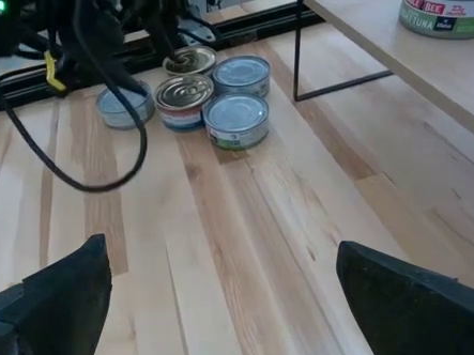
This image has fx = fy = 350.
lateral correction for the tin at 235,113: right
